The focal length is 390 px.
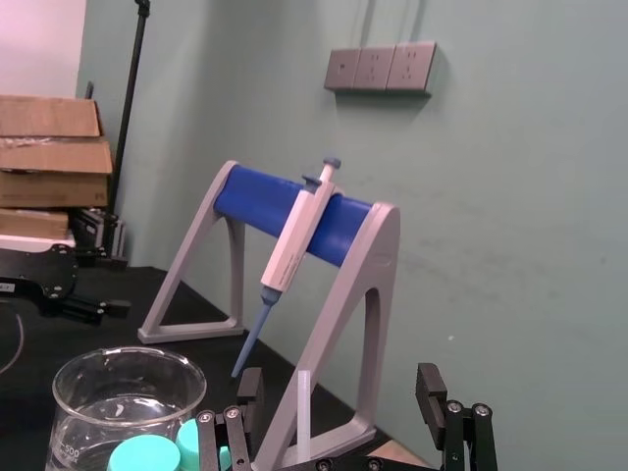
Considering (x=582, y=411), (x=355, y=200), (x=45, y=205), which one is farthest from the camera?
(x=45, y=205)

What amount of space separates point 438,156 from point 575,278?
31.6 cm

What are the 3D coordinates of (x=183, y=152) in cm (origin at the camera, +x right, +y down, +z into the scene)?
(-48.5, -32.3, 139.6)

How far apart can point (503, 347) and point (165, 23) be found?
166.4 cm

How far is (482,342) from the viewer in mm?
672

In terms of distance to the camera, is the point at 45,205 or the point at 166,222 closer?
the point at 166,222

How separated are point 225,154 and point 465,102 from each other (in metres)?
0.762

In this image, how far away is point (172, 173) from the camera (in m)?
1.448

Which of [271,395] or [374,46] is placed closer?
[271,395]

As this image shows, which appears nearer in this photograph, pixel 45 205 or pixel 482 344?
pixel 482 344

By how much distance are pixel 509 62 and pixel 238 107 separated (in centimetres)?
78.1

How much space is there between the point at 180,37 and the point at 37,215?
933mm

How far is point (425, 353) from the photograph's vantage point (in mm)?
742

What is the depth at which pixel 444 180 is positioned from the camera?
0.733 meters

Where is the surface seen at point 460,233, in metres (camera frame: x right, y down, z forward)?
(0.262, -0.016, 0.708)

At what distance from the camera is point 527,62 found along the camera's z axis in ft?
2.116

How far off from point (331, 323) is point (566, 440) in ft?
1.591

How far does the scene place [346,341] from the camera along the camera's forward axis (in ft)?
2.818

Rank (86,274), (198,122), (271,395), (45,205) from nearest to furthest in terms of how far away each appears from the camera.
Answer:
(271,395) → (86,274) → (198,122) → (45,205)

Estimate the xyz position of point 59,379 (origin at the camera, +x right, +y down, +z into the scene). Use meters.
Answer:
(-0.164, 0.088, 0.243)

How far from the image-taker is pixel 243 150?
1155mm

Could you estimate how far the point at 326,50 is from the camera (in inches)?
37.32

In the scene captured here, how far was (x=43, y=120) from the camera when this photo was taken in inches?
61.61
